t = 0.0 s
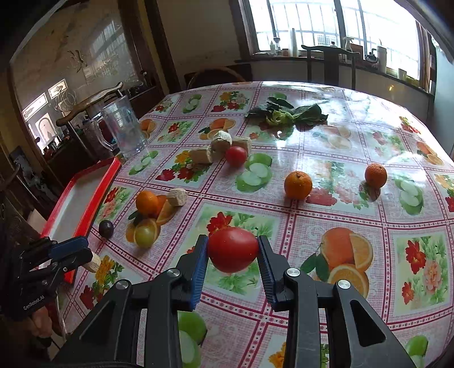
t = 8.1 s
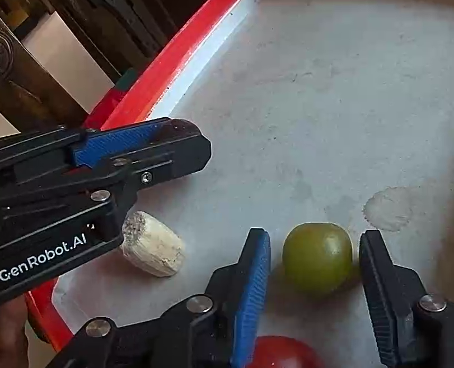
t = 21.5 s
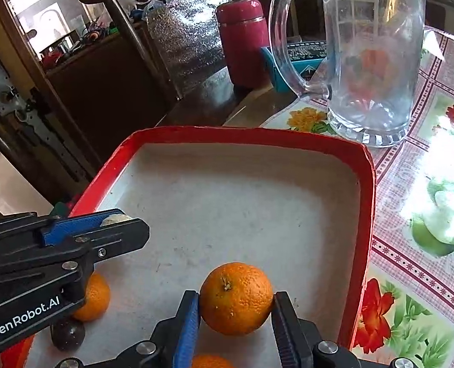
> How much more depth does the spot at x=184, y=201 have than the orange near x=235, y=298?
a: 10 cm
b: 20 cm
a
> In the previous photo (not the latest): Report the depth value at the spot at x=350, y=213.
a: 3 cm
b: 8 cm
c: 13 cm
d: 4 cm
c
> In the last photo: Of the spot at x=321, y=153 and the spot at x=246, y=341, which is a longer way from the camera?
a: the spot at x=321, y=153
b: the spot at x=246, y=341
a
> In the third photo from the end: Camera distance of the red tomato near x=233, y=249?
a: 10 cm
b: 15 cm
a
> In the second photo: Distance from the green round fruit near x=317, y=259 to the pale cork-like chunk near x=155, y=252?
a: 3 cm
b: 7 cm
b
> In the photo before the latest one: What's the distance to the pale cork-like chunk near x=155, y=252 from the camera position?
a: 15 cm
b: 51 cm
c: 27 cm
a
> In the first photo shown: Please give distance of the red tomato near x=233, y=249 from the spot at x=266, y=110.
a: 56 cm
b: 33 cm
b
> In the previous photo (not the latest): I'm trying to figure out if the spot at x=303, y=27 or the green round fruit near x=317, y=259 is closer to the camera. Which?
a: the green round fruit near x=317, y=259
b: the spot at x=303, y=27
a
